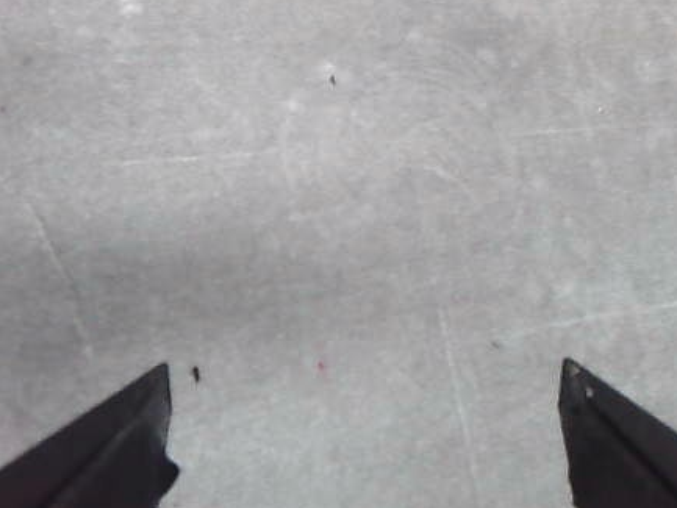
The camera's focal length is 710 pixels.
Camera-to-point at x=49, y=22 range (inches)?
That's 10.2 in.
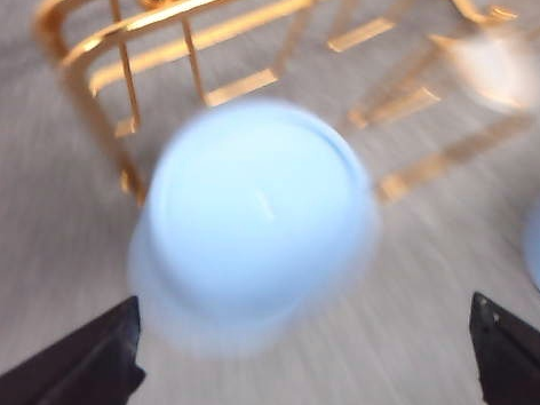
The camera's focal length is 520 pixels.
Camera-to-point at x=533, y=306 range (inches)?
That's 11.6 in.
